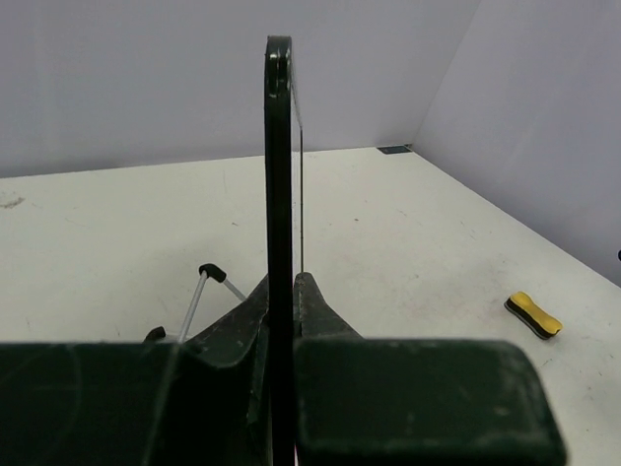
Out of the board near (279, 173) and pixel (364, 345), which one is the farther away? board near (279, 173)
